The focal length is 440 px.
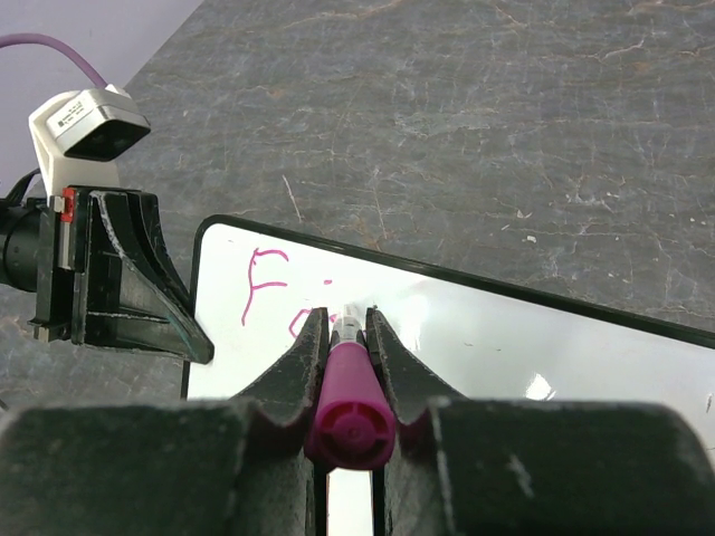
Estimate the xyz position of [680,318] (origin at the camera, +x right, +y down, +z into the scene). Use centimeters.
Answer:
(22.7, 3.5, 30.2)

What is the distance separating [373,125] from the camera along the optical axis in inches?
18.26

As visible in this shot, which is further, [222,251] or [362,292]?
[222,251]

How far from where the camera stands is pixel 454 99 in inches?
17.73

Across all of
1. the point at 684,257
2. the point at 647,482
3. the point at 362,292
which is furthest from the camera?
the point at 684,257

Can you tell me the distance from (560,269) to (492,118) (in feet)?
0.568

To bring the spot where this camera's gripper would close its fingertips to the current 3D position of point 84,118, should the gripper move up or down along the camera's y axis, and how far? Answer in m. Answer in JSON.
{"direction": "up", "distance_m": 0.104}

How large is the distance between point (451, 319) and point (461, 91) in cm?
32.9

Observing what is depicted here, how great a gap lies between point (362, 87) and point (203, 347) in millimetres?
352

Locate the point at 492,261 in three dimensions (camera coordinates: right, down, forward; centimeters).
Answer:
(11.2, -0.6, 35.8)

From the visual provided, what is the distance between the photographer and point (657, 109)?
383 millimetres

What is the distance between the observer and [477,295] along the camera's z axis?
0.665 ft

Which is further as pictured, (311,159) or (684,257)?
(311,159)

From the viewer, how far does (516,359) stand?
19.6 cm

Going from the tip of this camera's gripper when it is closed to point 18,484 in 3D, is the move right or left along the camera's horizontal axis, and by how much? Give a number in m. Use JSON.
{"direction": "left", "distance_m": 0.022}

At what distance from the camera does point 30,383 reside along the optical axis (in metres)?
0.427

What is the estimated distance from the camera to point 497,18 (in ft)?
1.610

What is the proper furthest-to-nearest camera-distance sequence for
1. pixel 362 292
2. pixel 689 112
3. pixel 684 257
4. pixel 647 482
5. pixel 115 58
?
pixel 115 58 → pixel 689 112 → pixel 684 257 → pixel 362 292 → pixel 647 482

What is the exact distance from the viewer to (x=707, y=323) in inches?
11.67

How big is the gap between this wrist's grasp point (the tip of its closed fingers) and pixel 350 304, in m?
0.084

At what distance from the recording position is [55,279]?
26.3 centimetres

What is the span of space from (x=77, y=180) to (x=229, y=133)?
0.275 metres

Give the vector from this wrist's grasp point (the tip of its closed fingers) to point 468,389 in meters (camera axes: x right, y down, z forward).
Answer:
(0.056, 0.039, 0.058)

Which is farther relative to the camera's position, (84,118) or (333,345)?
(84,118)

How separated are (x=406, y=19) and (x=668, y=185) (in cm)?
35.6

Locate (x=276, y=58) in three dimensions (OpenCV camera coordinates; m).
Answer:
(-0.103, -0.274, 0.565)

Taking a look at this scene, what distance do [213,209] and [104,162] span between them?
182mm
